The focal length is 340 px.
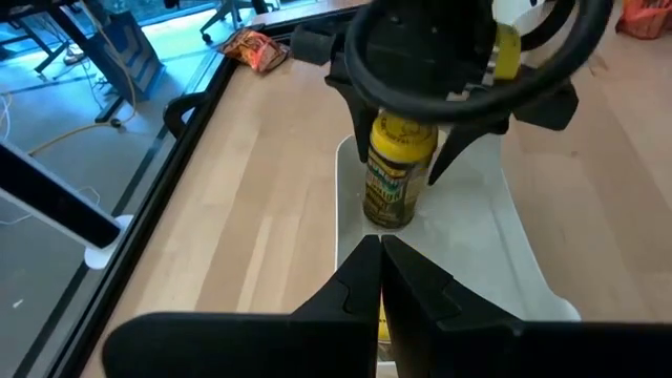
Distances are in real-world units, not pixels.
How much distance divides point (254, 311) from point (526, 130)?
1.111ft

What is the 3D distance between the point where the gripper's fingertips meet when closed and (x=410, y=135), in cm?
14.4

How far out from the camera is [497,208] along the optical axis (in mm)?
315

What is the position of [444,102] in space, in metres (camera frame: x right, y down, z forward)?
(0.039, -0.033, 0.125)

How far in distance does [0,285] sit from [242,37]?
1.903 m

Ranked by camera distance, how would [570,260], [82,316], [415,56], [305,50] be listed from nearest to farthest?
[415,56], [305,50], [570,260], [82,316]

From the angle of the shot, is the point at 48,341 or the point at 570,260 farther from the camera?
the point at 48,341

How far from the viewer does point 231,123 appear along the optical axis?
0.518m

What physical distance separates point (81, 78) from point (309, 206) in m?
3.624

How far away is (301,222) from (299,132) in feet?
0.485

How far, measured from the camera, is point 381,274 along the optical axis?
0.276ft

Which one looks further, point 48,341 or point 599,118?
point 48,341

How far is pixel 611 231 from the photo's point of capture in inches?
11.08

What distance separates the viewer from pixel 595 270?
0.266m

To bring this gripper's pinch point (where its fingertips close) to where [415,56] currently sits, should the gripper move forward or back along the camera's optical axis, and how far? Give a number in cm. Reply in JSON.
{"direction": "forward", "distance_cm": 4.7}

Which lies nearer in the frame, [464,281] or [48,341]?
[464,281]

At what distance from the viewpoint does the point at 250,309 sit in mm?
320

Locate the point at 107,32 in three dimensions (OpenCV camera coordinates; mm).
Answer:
(-1511, -1046, 2194)

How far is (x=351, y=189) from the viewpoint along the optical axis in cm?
32.1

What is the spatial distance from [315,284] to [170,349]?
29.3cm

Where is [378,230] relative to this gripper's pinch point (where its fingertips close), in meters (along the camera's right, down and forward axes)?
(0.028, 0.018, 0.218)

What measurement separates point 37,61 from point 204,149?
4.060 metres

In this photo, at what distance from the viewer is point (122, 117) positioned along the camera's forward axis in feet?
7.899

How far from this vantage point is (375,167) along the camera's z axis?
0.266 meters

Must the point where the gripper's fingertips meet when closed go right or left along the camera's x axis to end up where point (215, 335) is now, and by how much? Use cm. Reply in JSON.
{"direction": "left", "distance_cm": 2.3}

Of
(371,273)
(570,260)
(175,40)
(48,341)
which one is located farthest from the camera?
(175,40)

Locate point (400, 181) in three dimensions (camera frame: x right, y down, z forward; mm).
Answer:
(48, -9, 265)
